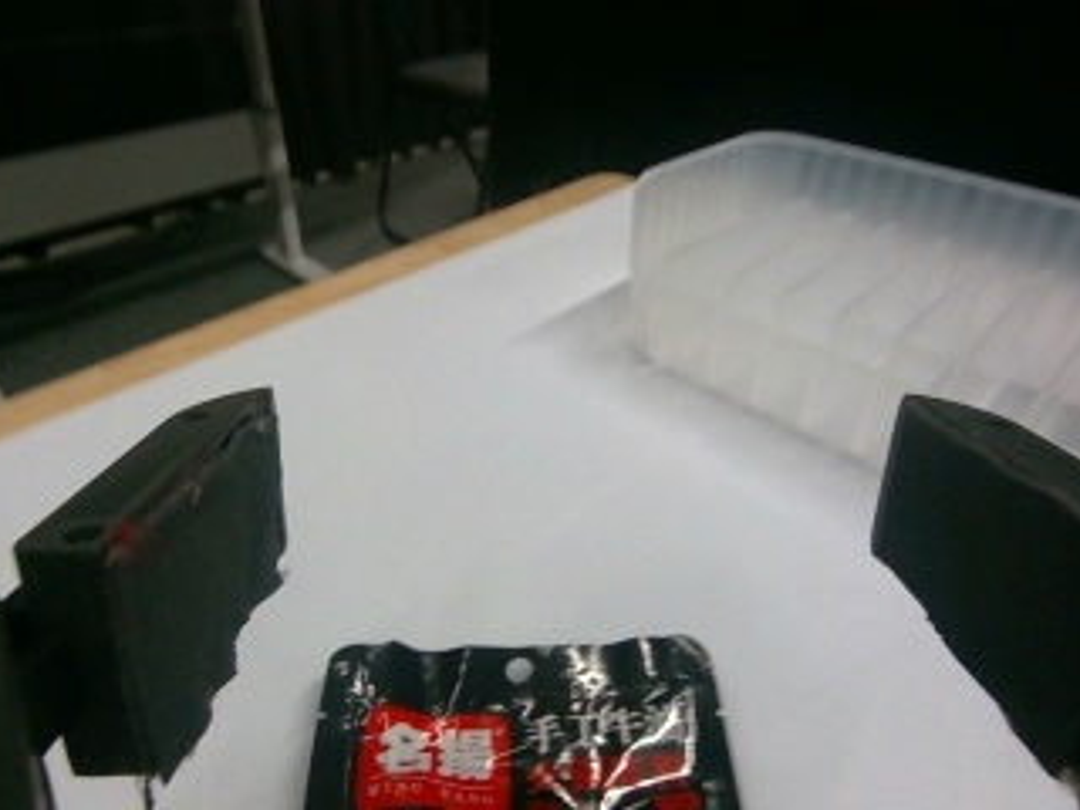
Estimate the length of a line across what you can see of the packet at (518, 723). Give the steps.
True span: about 11.5 cm
Edge pixels: (318, 723), (720, 723)
Span in pixels = 720 - 318 = 402 px
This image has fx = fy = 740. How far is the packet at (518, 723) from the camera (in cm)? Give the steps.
Distance from the camera = focal length * true span / span in pixels = 740 * 11.5 / 402 = 21.2 cm
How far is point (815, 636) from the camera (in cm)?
25.4
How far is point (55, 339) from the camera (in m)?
1.608
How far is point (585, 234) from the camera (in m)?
0.533
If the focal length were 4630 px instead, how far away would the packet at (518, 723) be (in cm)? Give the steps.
Distance from the camera = focal length * true span / span in pixels = 4630 * 11.5 / 402 = 132.5 cm
